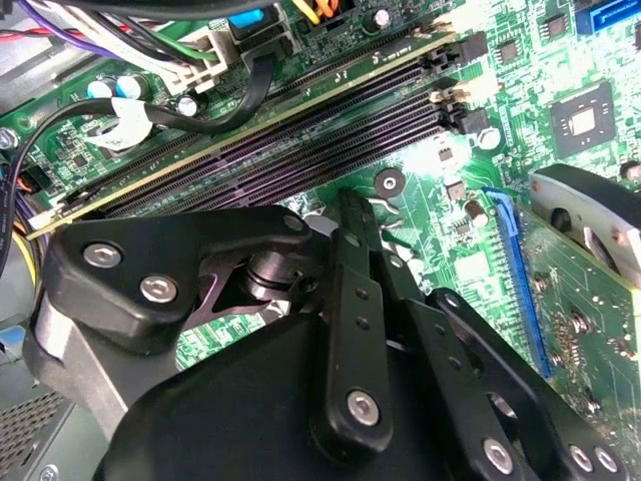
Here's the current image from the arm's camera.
> By what amount is the surface at (105, 207) deeper than the surface at (196, 98)? No need to be exact.
0.02m
> what is distance between the surface at (269, 220) and the surface at (527, 185)
No need to be exact.
0.11m
> Guess how far the surface at (175, 257) is from the lens. No need to be exact.
0.08m
